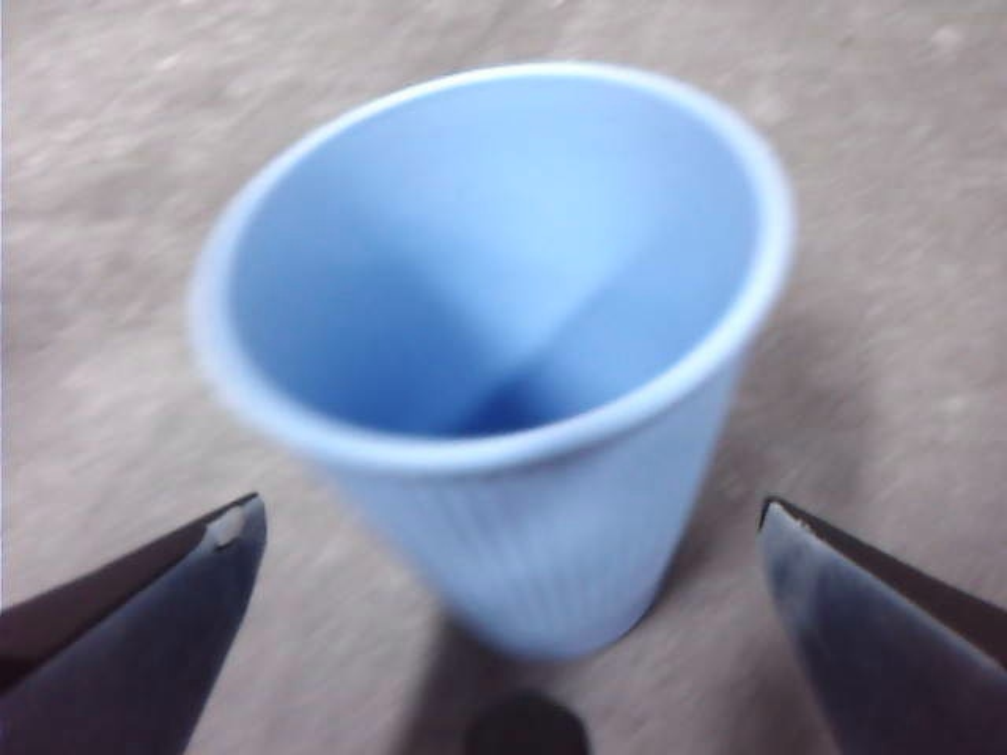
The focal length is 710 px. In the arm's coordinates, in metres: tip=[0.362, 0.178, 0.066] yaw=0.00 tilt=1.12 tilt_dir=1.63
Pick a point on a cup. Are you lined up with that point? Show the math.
Cup: at (504, 362)
Spot straight below the gripper: (538, 629)
Error right in the image ≈ -0.004 m
Error up in the image ≈ 0.049 m
Image right, in the arm's axes = (cos(yaw), sin(yaw)) = (cos(0.00), sin(0.00)) = (1.000, 0.000)
Image up, in the arm's axes = (-sin(yaw), cos(yaw)) = (0.000, 1.000)
Move = error right × image right + error up × image up = -0.004 × (1.000, 0.000) + 0.049 × (0.000, 1.000) = (-0.004, 0.049) m
Target = tip + move = (0.362, 0.178) + (-0.004, 0.049) = (0.358, 0.227) m
Distance to move = √((-0.004)² + 0.049²) = 0.049 m
Lined up (within 0.02 m)? 0.049 ≥ 0.02, so no
